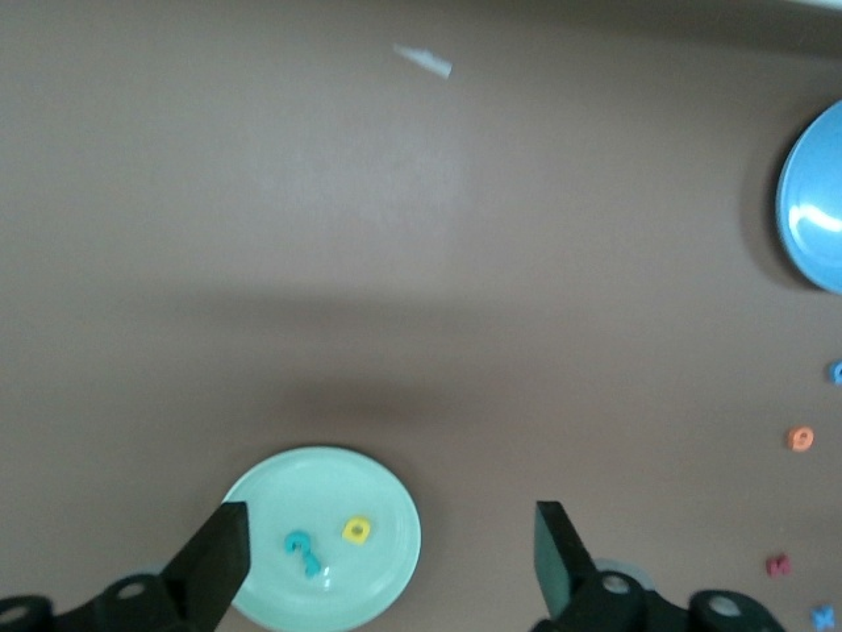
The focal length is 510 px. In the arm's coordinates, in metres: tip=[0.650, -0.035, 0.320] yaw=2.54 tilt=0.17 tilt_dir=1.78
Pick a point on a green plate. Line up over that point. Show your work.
Green plate: at (308, 490)
Going straight down, the gripper lands at: (371, 319)
Gap right in the image ≈ -0.069 m
Gap up in the image ≈ -0.168 m
Image right, in the arm's axes = (cos(yaw), sin(yaw)) = (cos(2.54), sin(2.54)) = (-0.824, 0.566)
Image up, in the arm's axes = (-sin(yaw), cos(yaw)) = (-0.566, -0.824)
Move = gap right × image right + gap up × image up = -0.069 × (-0.824, 0.566) + (-0.168) × (-0.566, -0.824) = (0.152, 0.099) m
Target = tip + move = (0.650, -0.035) + (0.152, 0.099) = (0.802, 0.064) m
Distance to move = √(0.152² + 0.099²) = 0.181 m
Already lined up (within 0.02 m)? 0.181 ≥ 0.02, so no
